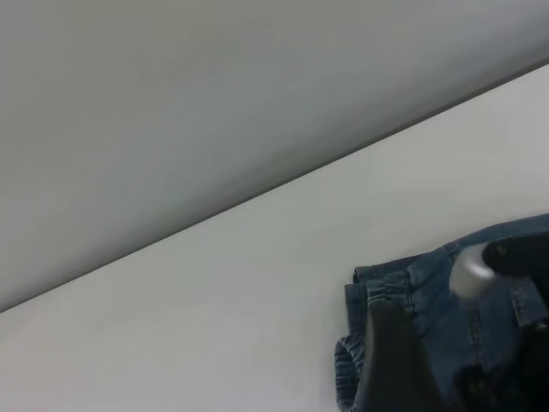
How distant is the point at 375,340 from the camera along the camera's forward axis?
0.11 metres

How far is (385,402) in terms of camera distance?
0.09 meters

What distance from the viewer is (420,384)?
9.3 cm

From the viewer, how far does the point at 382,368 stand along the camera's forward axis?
0.10 metres

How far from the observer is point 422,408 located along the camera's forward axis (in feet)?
0.28

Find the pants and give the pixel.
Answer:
(441,310)
